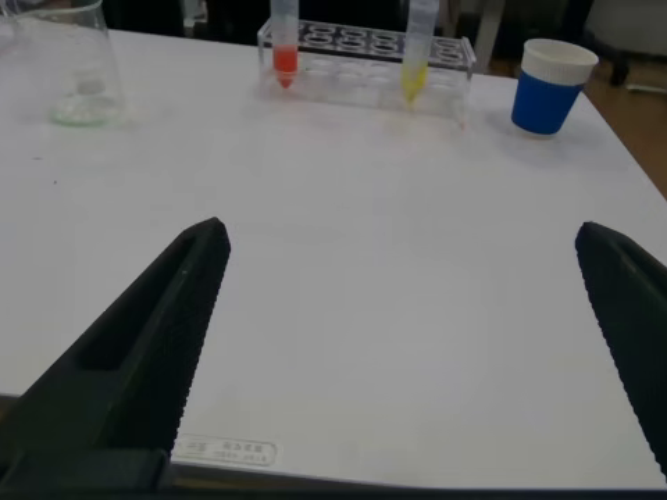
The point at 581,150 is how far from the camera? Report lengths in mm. 491
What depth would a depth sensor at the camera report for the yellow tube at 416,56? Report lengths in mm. 486
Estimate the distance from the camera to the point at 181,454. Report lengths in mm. 230
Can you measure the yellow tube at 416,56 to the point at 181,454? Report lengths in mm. 437
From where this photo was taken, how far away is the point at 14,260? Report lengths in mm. 326
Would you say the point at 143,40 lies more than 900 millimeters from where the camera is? No.
